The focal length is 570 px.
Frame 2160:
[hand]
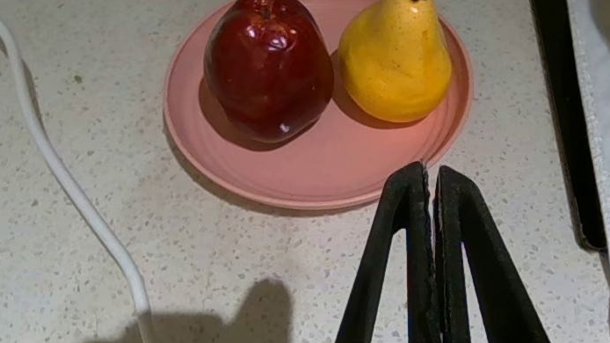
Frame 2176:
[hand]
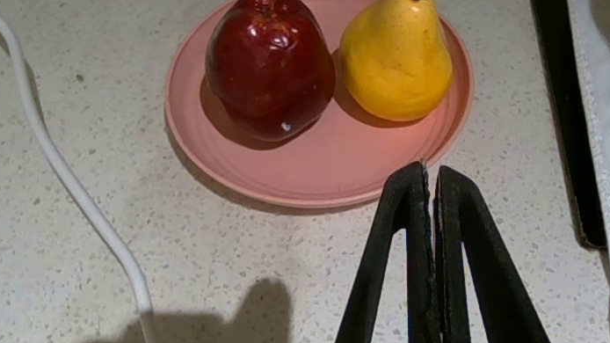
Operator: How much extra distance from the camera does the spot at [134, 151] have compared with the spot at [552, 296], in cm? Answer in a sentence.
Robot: The camera's distance to the spot at [134, 151] is greater than its distance to the spot at [552, 296] by 7.8 centimetres.
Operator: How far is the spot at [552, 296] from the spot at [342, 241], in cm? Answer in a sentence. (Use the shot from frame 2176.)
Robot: A string stretched from the spot at [552, 296] to the spot at [342, 241] would measure 11.8 centimetres.
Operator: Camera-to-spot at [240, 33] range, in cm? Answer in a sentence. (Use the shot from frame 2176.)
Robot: Along the camera's viewing axis, the spot at [240, 33] is 31.5 centimetres out.
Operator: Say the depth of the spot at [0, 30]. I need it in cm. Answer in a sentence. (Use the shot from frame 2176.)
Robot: From where the picture was taken, the spot at [0, 30] is about 43.6 centimetres away.
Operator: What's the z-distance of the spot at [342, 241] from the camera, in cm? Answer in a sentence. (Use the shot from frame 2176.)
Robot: The camera is separated from the spot at [342, 241] by 31.8 centimetres.
